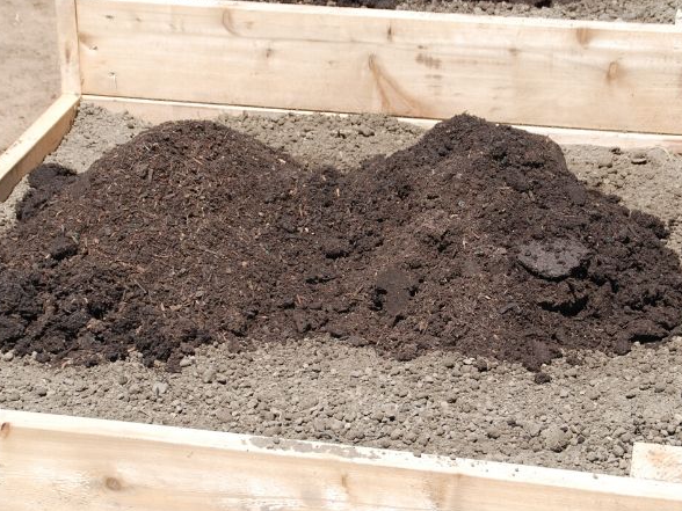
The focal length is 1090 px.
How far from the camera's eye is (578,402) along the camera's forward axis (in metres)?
3.28

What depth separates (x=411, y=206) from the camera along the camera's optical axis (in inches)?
162

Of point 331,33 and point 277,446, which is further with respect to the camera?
point 331,33

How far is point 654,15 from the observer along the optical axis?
528cm

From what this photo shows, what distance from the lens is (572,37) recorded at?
15.3ft

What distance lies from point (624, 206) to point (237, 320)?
5.43ft

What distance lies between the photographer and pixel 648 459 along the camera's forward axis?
2.82 metres

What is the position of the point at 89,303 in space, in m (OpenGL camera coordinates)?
(-0.84, -0.16, -3.61)

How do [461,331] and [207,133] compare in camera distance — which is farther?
[207,133]

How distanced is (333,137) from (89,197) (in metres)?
1.25

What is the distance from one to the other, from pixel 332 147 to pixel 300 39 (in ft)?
1.70

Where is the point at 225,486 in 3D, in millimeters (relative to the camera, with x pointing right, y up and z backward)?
(-293, -586, -2757)

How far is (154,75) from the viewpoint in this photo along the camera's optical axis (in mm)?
5088

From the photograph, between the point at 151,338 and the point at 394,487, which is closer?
the point at 394,487

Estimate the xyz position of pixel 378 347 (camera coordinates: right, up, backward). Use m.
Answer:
(0.12, -0.29, -3.51)

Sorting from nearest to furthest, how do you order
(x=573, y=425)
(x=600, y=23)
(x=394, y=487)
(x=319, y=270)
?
1. (x=394, y=487)
2. (x=573, y=425)
3. (x=319, y=270)
4. (x=600, y=23)

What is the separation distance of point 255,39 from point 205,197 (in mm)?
1121

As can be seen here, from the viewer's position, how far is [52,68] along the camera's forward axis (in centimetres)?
650

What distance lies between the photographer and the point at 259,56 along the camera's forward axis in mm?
4948

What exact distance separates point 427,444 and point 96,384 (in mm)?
1053

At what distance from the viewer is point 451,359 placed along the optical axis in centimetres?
342

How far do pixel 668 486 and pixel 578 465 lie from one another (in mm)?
395

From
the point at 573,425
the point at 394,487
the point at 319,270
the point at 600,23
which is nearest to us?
the point at 394,487
